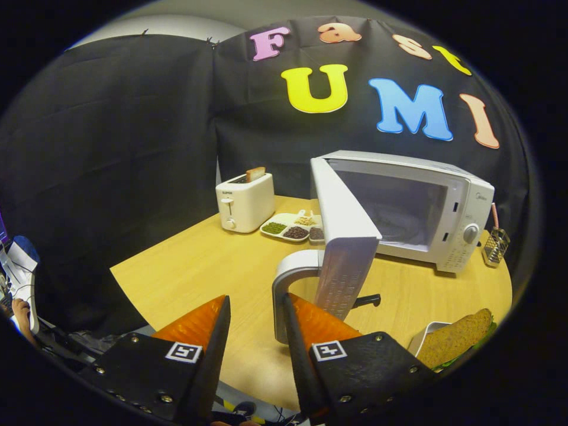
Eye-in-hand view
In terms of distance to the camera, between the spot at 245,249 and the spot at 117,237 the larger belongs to the spot at 117,237.
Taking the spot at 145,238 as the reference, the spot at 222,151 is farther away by 25.4 cm.
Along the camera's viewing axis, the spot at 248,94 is 81.4 cm out.
